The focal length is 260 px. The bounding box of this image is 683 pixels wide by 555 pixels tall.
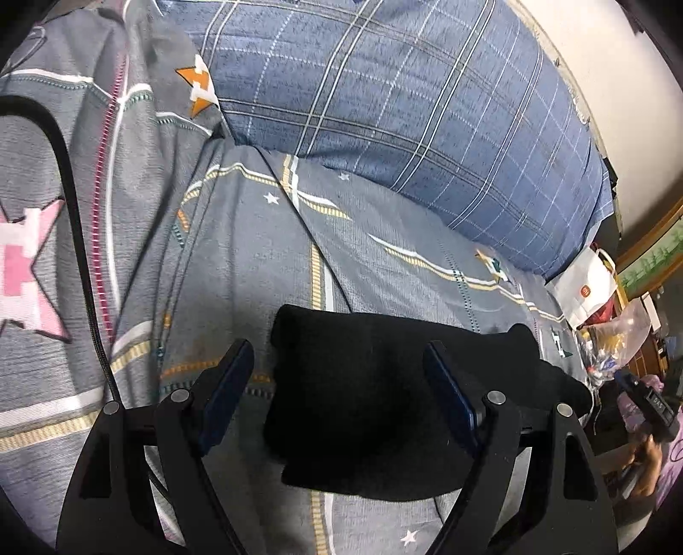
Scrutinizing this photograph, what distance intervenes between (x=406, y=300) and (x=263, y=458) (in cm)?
18.0

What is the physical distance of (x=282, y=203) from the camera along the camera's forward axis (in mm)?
247

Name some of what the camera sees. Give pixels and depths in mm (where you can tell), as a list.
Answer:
- black cable (81, 256)
- grey patterned bedspread (256, 256): 197 mm
- white paper bag (585, 290)
- pale wall (619, 86)
- big blue plaid pillow (406, 107): 295 mm
- black pants (363, 384)

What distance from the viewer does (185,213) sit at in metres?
0.180

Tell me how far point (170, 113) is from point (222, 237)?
14.5cm

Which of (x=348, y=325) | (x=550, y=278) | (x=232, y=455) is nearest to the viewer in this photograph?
(x=232, y=455)

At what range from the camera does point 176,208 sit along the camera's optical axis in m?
0.176

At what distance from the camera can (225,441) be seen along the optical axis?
0.113 m

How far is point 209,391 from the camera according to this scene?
72 millimetres

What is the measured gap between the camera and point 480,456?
0.160 ft

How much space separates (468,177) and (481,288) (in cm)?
19.3

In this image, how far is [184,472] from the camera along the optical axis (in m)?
0.041

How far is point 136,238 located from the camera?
0.131 meters

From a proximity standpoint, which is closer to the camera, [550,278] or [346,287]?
[346,287]

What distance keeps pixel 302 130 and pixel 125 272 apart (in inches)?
10.88

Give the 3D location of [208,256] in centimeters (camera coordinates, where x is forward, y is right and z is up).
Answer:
(17.2, -9.3, 1.6)

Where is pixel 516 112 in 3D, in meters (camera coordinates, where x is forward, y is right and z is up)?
(0.316, 0.318, 0.296)

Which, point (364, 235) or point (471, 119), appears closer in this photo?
point (364, 235)
